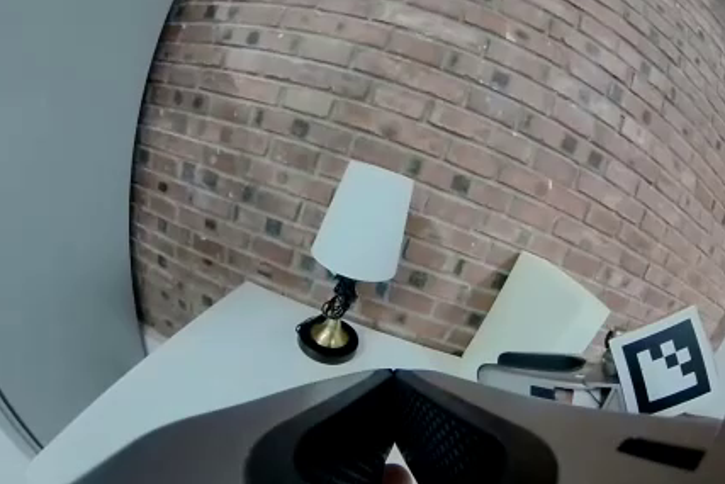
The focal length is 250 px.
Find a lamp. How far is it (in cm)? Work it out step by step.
Position in the image: (359, 242)
Opposite edges: (313, 249), (387, 279)
Apparent size = √((387 - 313)² + (279 - 249)²) = 80 px
Actual size ≈ 13.2 cm
Distance from the camera = focal length × actual size / apparent size = 250 × 13.2 / 80 = 41.2 cm
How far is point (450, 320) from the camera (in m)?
0.626
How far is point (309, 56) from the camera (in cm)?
46.0
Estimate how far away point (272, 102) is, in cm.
49.0
